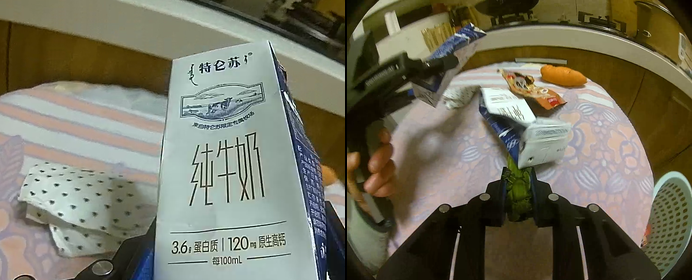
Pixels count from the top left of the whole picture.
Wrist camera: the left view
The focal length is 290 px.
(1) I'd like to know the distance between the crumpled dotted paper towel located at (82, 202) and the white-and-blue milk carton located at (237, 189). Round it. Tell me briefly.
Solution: That's roughly 5 inches.
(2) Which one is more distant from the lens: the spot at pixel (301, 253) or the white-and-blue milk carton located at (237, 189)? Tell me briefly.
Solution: It's the white-and-blue milk carton located at (237, 189).
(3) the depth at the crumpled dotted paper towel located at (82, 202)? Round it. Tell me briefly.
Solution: Maybe 7 inches.
